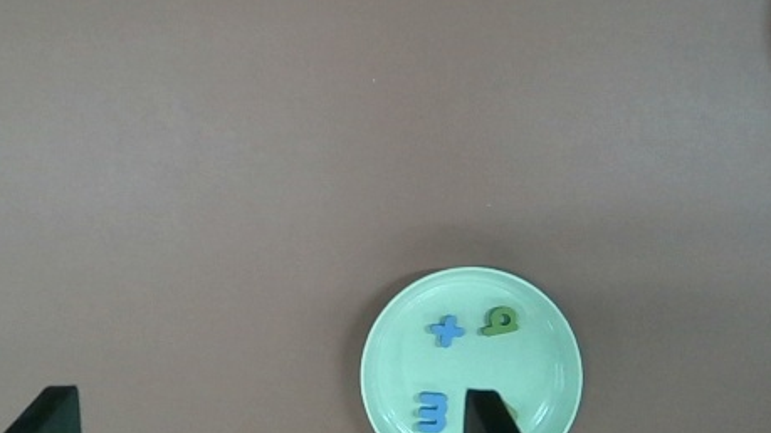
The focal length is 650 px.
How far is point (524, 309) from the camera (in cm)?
60.6
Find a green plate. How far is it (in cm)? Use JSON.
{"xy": [466, 328], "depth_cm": 61.2}
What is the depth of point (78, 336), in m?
0.625
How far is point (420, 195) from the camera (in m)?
0.622
